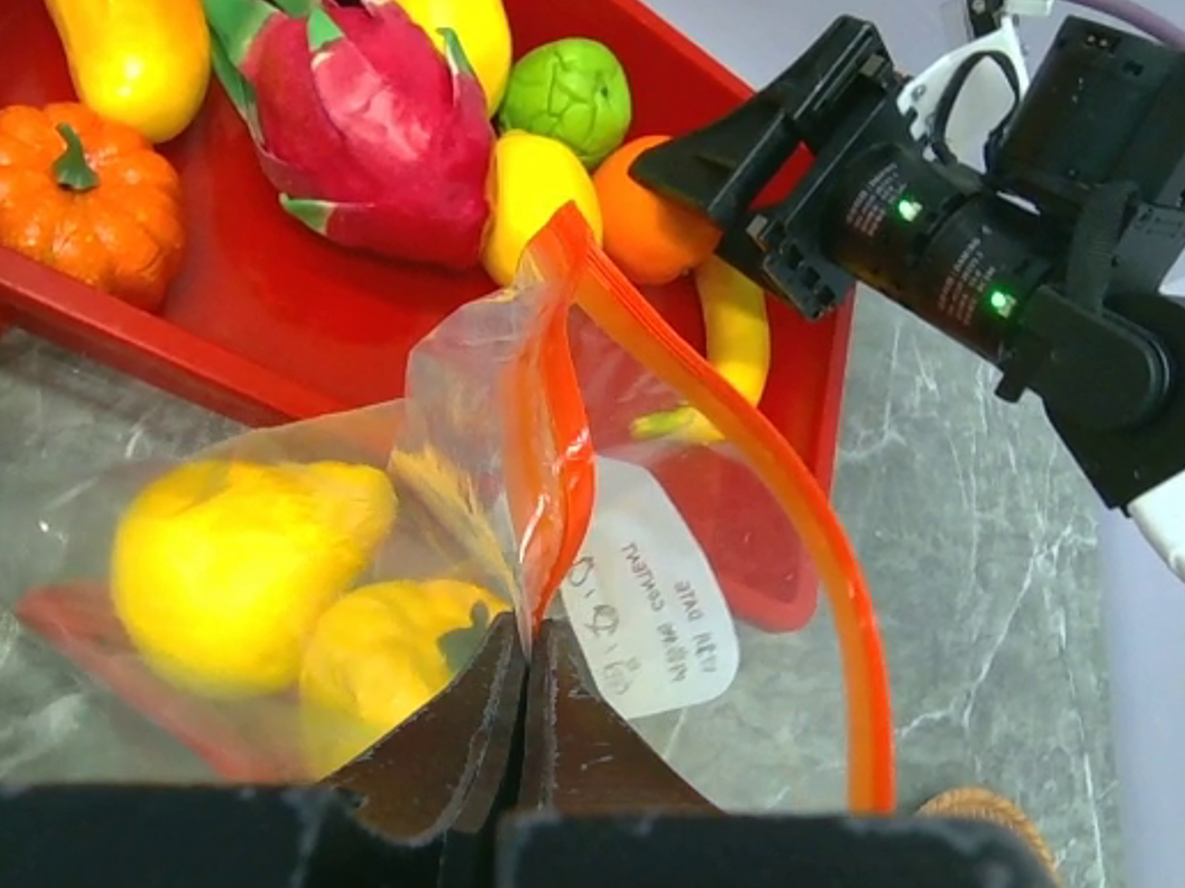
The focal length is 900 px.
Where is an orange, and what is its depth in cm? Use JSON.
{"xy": [656, 238], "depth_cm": 47.4}
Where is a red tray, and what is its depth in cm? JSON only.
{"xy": [279, 327], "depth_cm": 40.3}
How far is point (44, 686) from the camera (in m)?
0.332
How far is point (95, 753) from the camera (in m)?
0.337
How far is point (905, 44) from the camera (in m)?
0.573
